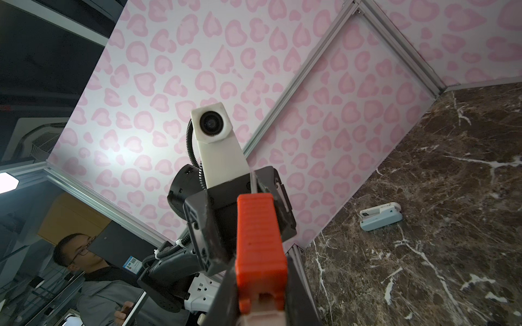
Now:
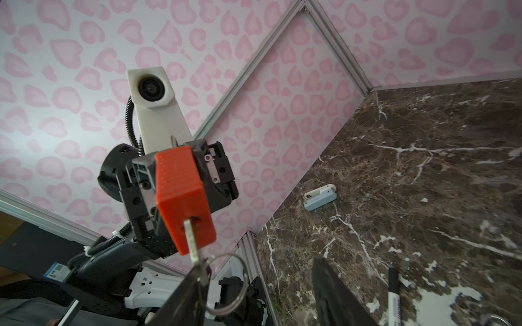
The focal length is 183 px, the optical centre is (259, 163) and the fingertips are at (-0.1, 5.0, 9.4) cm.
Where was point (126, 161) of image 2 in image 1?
[190, 183]
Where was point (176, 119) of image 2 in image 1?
[233, 149]
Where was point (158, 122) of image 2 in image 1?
[218, 154]
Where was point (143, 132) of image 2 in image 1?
[204, 164]
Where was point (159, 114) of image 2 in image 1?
[218, 146]
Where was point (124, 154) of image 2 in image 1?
[188, 175]
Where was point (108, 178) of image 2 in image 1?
[175, 196]
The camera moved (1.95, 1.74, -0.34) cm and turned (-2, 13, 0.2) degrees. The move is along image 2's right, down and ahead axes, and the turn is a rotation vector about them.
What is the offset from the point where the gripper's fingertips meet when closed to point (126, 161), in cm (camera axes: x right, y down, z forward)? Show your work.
Match in image 1: (190, 183)
Lens distortion: small, but non-square pixels can throw off triangulation
Depth ≈ 22.9 cm
Right of the camera ≈ -16.8 cm
Down from the camera ≈ -0.2 cm
From the fingertips = (right, down, depth) - fingertips = (-16.8, -0.2, 22.9) - (-0.1, 5.0, 9.4) = (-16.7, -5.2, 13.5) cm
Between the fingers? no
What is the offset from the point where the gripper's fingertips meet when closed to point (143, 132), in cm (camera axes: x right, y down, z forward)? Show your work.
Match in image 1: (204, 164)
Lens distortion: small, but non-square pixels can throw off triangulation
Depth ≈ 17.9 cm
Right of the camera ≈ -11.4 cm
Down from the camera ≈ -2.8 cm
From the fingertips = (right, down, depth) - fingertips = (-11.4, -2.8, 17.9) - (-0.1, 5.0, 9.4) = (-11.3, -7.8, 8.5) cm
Between the fingers? no
